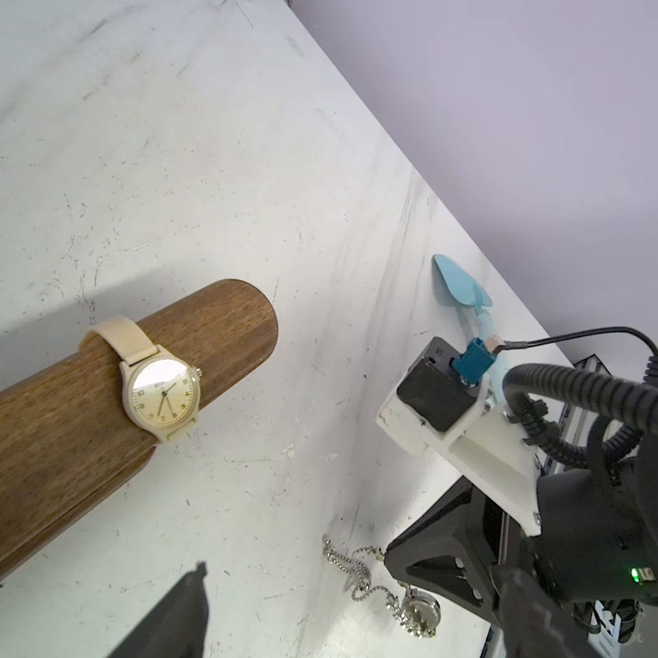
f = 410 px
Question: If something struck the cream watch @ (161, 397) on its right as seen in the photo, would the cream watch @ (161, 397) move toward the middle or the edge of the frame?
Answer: the edge

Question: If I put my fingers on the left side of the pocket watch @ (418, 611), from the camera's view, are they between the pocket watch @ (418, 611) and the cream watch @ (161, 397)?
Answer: yes

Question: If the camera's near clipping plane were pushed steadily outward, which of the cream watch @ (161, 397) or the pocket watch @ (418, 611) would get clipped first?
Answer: the cream watch

